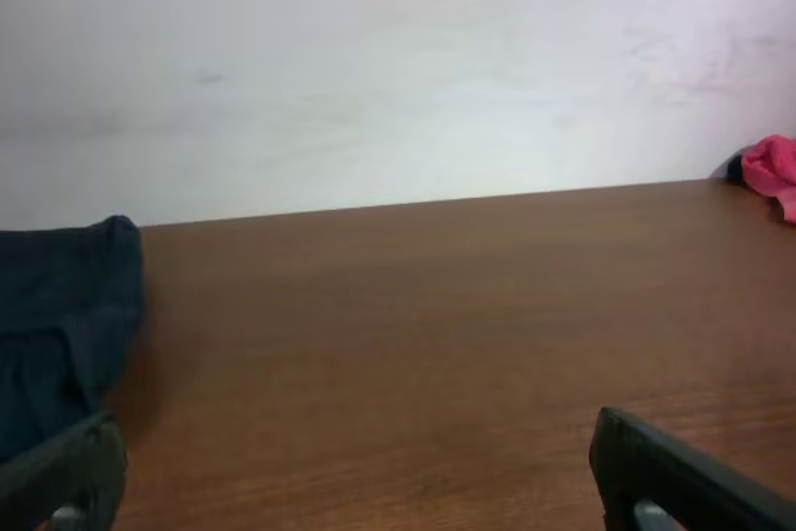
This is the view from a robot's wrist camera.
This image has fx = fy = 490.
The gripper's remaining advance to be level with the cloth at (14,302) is 25 cm.
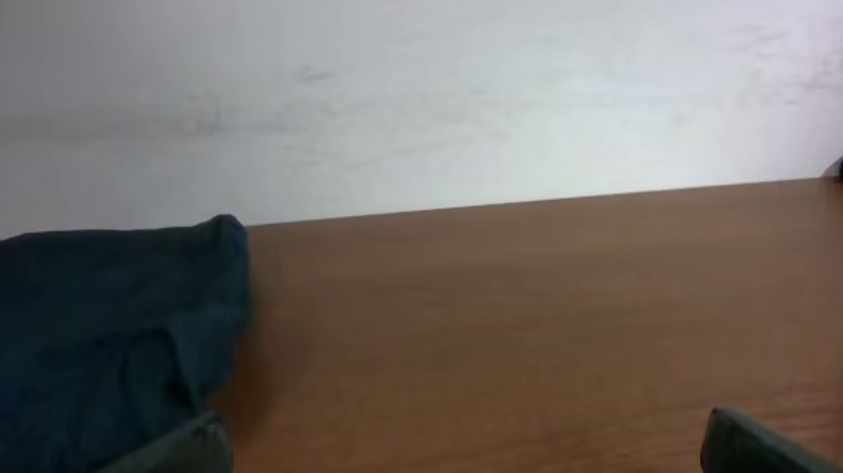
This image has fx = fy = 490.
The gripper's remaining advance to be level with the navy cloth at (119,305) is 24 cm.
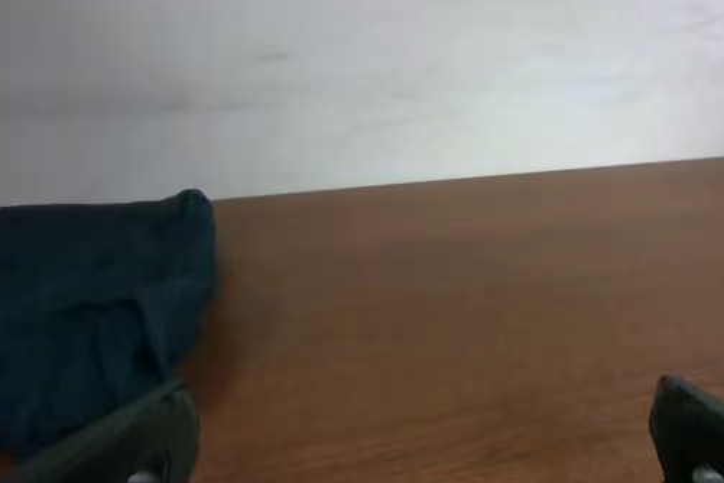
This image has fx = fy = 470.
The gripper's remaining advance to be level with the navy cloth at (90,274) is 25 cm.
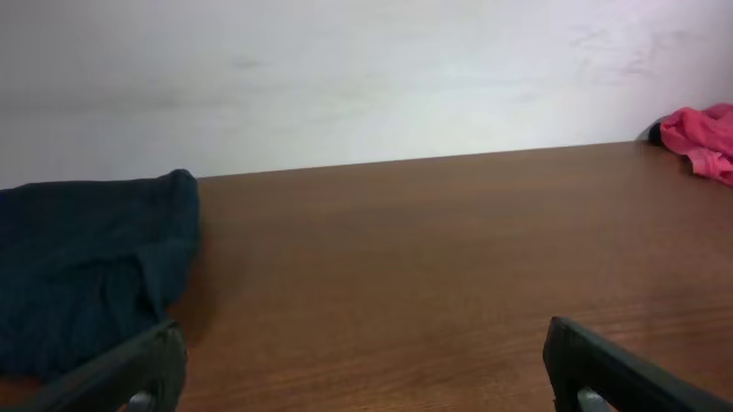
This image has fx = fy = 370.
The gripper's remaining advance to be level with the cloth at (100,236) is 25 cm.
